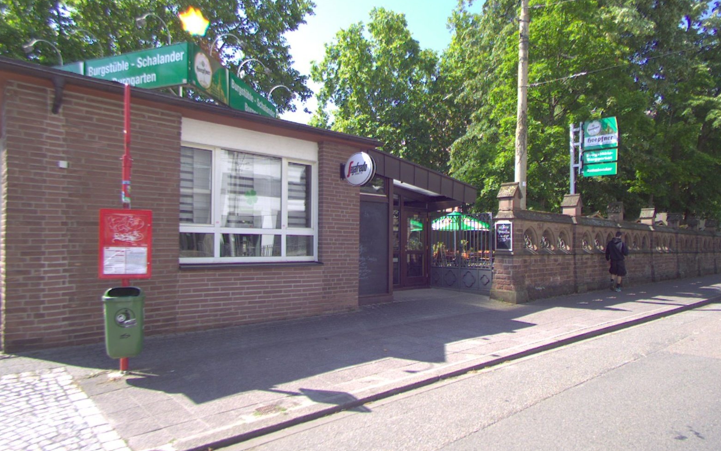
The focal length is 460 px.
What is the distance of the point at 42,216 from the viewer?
19.2ft

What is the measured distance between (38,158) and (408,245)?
31.1 ft

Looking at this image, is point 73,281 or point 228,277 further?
point 228,277

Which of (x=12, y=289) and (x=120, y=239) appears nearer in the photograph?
(x=120, y=239)

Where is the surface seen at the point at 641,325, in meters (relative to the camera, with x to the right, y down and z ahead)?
(5.46, 1.87, 8.92)

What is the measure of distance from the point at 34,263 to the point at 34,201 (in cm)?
75

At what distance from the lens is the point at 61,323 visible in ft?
19.5

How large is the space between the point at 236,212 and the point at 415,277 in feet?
20.2

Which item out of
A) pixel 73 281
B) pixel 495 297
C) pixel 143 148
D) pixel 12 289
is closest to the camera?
pixel 12 289

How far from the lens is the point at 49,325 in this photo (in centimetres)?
587

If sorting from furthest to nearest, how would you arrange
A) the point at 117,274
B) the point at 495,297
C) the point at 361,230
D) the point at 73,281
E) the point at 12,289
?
the point at 495,297 → the point at 361,230 → the point at 73,281 → the point at 12,289 → the point at 117,274

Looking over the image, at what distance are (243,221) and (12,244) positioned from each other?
11.3ft

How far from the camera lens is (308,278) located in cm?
856

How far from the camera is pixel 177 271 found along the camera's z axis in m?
6.96

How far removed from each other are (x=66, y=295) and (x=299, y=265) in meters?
3.68

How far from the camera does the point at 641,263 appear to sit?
17.2 m

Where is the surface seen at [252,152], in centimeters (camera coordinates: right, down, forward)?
(-197, -127, 843)

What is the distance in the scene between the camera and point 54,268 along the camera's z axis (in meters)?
5.90

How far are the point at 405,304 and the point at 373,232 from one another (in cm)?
166

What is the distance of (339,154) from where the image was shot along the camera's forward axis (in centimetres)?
912

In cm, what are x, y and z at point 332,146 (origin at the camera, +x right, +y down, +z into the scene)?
(-54, -147, 898)

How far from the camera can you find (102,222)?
16.4 ft
